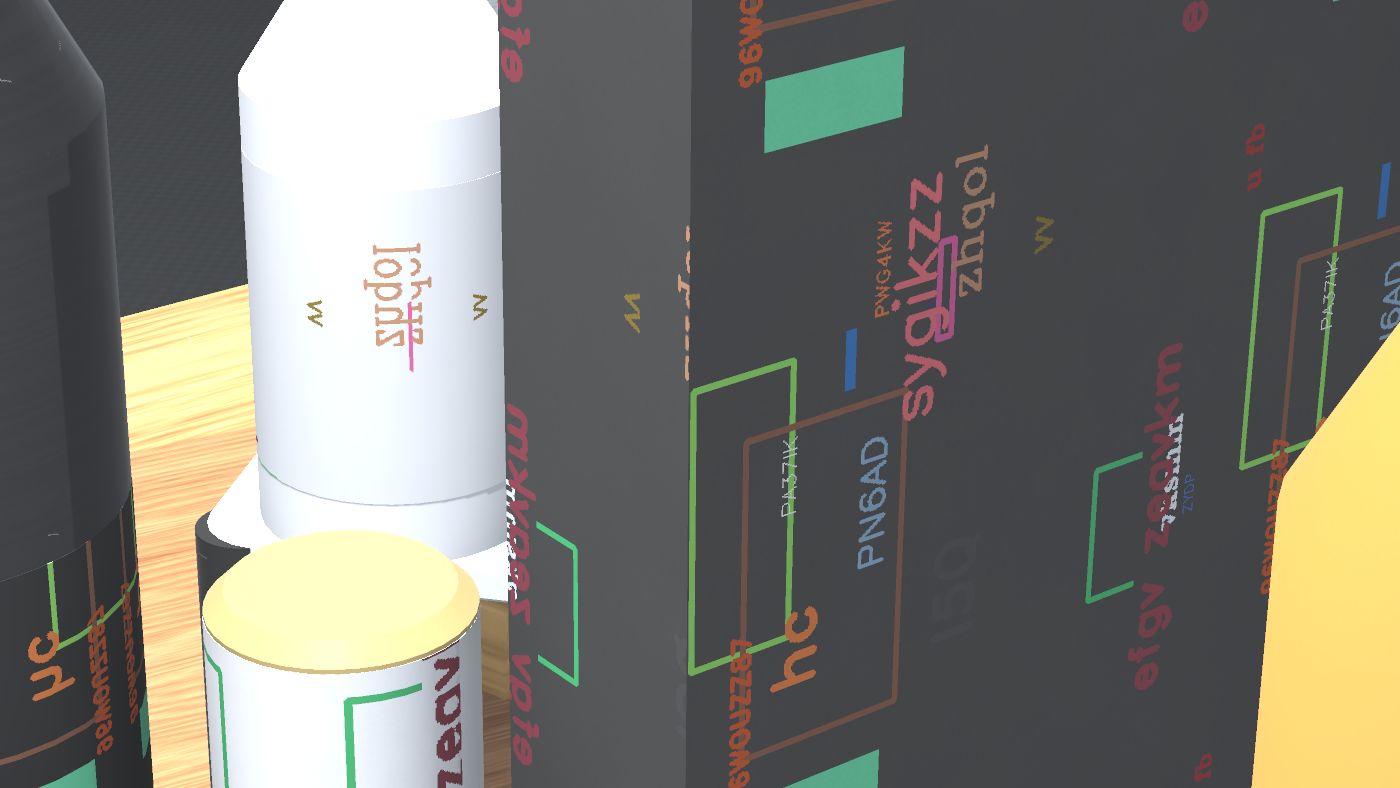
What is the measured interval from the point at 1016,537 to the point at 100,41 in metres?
3.062

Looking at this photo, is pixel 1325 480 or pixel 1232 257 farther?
pixel 1232 257

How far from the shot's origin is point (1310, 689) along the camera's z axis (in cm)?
43.9

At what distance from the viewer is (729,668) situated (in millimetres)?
590

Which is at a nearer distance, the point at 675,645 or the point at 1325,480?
the point at 1325,480

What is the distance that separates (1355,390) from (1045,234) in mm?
161

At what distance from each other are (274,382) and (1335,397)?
22.5 centimetres

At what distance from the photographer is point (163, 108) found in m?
3.386

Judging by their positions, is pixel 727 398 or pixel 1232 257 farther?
pixel 1232 257

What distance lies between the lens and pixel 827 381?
0.581 meters

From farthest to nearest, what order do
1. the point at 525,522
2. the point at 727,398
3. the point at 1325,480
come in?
the point at 525,522 > the point at 727,398 > the point at 1325,480

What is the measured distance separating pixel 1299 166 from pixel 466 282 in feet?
0.579

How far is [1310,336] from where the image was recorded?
0.661 m

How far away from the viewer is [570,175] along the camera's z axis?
57.3cm

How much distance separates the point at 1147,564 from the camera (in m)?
0.654

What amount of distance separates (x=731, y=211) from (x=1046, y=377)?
9.1 centimetres

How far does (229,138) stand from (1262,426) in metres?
2.722

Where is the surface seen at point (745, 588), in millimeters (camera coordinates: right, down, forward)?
(8, 34, 586)

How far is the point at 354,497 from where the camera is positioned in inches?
28.16

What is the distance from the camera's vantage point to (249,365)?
1058mm

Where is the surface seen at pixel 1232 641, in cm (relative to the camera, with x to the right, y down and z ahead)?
(10.9, 5.1, 67.9)

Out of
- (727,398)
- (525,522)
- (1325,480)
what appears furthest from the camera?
(525,522)

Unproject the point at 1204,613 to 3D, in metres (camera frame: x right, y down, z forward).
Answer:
(0.102, 0.044, 0.670)
